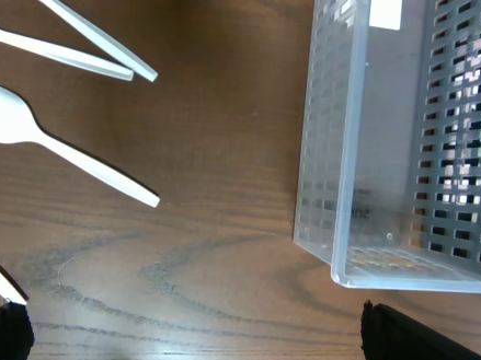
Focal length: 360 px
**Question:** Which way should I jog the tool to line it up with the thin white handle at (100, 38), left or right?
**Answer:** left

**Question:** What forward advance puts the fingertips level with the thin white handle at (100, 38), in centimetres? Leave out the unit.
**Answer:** 22.0

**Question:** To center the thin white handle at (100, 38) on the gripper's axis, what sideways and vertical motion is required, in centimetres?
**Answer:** left: 6.9, up: 6.2

